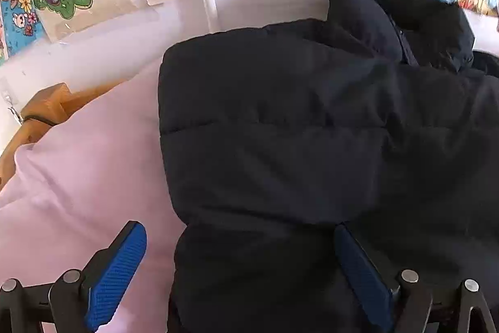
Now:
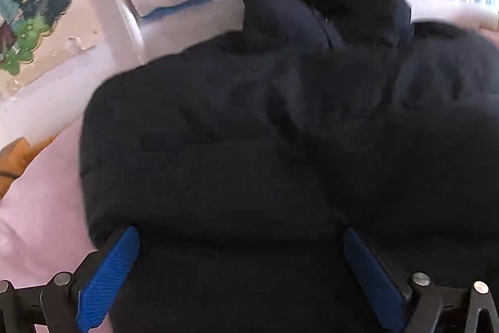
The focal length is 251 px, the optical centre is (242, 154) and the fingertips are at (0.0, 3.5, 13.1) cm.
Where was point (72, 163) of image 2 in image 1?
[143, 118]
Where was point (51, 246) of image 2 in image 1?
[105, 202]
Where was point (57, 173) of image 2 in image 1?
[122, 126]
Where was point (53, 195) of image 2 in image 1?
[112, 148]
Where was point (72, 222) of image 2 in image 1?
[136, 179]
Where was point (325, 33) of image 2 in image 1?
[400, 44]
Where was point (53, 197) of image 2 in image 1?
[113, 150]
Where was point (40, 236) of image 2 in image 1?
[89, 188]
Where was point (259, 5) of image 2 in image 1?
[345, 1]
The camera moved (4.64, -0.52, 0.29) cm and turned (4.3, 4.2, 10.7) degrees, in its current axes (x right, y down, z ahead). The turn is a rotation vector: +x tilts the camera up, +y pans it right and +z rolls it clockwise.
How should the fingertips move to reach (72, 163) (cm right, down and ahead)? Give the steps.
Match in image 1: (143, 118)
Lens distortion: too large to triangulate
Estimated depth ≈ 20.5 cm
Right of the camera ≈ -16.7 cm
Down from the camera ≈ 0.9 cm
Offset = (right, down, depth) − fingertips = (-16.7, 0.9, 20.5) − (0.0, 3.5, 13.1) = (-16.7, -2.6, 7.4) cm
Between the fingers? no
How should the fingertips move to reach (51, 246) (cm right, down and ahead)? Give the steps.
Match in image 1: (105, 202)
Lens distortion: too large to triangulate
Estimated depth ≈ 15.4 cm
Right of the camera ≈ -16.0 cm
Down from the camera ≈ 7.7 cm
Offset = (right, down, depth) − fingertips = (-16.0, 7.7, 15.4) − (0.0, 3.5, 13.1) = (-16.0, 4.2, 2.3) cm
Between the fingers? no
